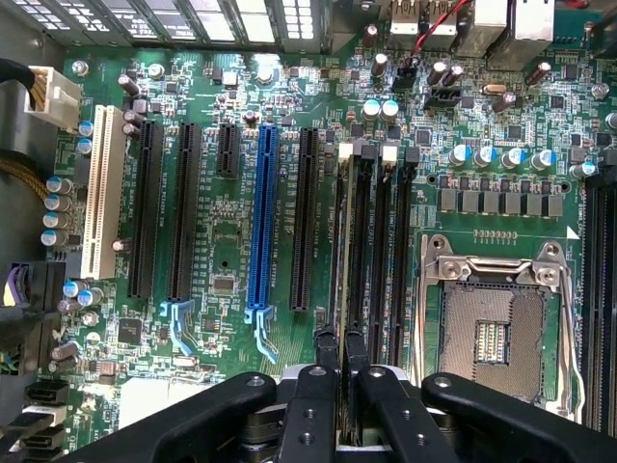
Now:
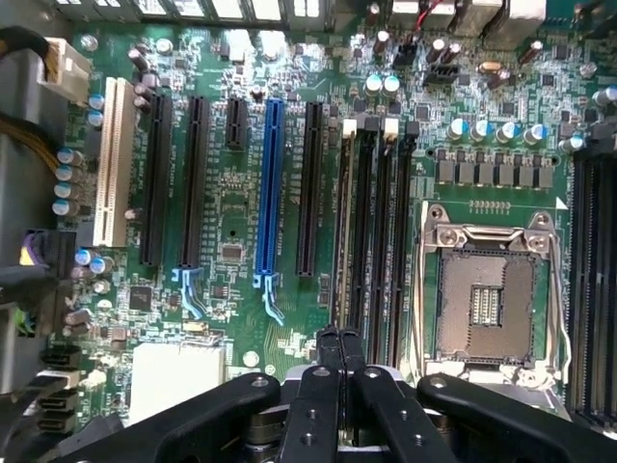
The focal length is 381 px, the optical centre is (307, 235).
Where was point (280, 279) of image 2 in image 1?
[273, 312]
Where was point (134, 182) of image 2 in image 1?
[124, 211]
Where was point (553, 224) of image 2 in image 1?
[564, 255]
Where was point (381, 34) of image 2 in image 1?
[379, 56]
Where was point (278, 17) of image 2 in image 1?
[271, 40]
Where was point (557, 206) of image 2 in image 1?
[568, 236]
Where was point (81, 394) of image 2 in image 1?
[68, 430]
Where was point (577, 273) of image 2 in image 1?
[591, 308]
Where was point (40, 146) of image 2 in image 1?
[28, 175]
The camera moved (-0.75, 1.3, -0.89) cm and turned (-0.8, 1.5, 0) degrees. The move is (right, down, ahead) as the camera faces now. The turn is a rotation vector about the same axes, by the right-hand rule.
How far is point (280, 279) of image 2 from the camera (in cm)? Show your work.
In image 1: (273, 312)
Lens distortion: small
Corrected for the turn = (273, 312) rotated by (0.8, -1.5, 0) degrees = (263, 307)
Disparity in y = 307 − 279 = 28 px
Pixels from centre = 307 − 235 = 72 px
Depth = (focal length × move down − pixels from centre × move ahead) ÷ disparity = (381 × 1.3 − 72 × (-0.89)) ÷ 28 = (495.3 − (-64.08)) ÷ 28 = 559.38 ÷ 28 = 20.0 cm
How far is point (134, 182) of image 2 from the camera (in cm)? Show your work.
In image 1: (124, 211)
Lens distortion: small
Corrected for the turn = (124, 211) rotated by (0.8, -1.5, 0) degrees = (111, 205)
Disparity in x = 111 − 134 = -23 px
Pixels from centre = 111 − 307 = -196 px
Depth = (focal length × move right − pixels from centre × move ahead) ÷ disparity = (381 × (-0.75) − (-196) × (-0.89)) ÷ (-23) = (-285.75 − 174.44) ÷ (-23) = -460.19 ÷ (-23) = 20.0 cm
